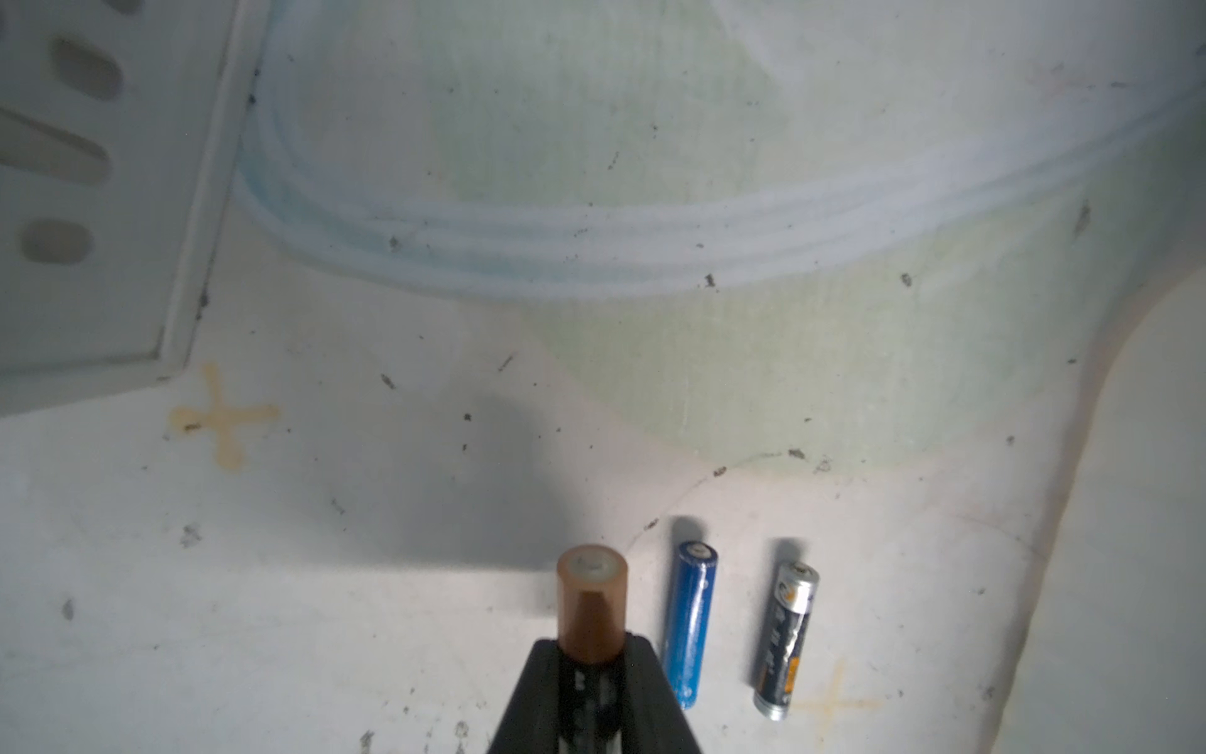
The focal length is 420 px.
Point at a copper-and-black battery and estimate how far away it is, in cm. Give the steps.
Pixel: (591, 607)
Edges: (559, 649), (622, 649)
Size in pixels = 622 − 559 = 63 px
Actual size ≈ 1.3 cm
Distance = focal length × actual size / size in pixels = 420 × 1.3 / 63 = 8.7 cm
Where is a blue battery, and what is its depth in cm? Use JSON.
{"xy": [692, 619], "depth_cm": 11.0}
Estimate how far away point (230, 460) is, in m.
0.101
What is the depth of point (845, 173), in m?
0.098
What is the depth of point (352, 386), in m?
0.099
